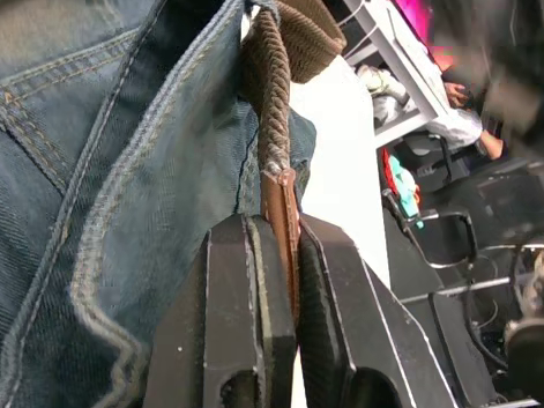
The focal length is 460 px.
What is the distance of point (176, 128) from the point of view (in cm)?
11.0

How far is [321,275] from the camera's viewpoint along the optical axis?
2.82 inches

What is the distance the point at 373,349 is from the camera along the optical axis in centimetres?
6.1

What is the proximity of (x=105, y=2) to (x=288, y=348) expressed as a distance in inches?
8.81

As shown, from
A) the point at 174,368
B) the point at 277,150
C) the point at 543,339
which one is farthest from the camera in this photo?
the point at 543,339

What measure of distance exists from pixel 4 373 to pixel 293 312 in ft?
0.24

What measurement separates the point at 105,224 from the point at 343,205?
309 mm

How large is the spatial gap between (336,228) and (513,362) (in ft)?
1.01

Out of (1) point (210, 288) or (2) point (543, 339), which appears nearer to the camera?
(1) point (210, 288)

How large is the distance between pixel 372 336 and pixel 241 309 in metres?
0.02

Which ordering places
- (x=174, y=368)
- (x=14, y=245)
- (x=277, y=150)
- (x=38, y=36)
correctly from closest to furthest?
1. (x=174, y=368)
2. (x=277, y=150)
3. (x=14, y=245)
4. (x=38, y=36)

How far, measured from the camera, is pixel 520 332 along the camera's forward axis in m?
0.32

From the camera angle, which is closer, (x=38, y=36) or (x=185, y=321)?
(x=185, y=321)

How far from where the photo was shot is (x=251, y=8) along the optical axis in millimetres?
121

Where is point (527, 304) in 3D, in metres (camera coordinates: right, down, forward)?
(0.180, 0.071, 0.328)

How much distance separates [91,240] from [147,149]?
0.086 ft

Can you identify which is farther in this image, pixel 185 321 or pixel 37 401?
pixel 37 401

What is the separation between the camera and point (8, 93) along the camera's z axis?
158 millimetres

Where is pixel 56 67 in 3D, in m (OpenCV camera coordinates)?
(-0.088, -0.055, 0.181)

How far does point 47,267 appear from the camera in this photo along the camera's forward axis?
12.5 centimetres

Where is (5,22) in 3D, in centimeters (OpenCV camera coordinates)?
(-10.3, -7.0, 17.1)

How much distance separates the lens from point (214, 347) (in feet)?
0.20

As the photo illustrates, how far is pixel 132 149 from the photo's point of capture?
100 mm
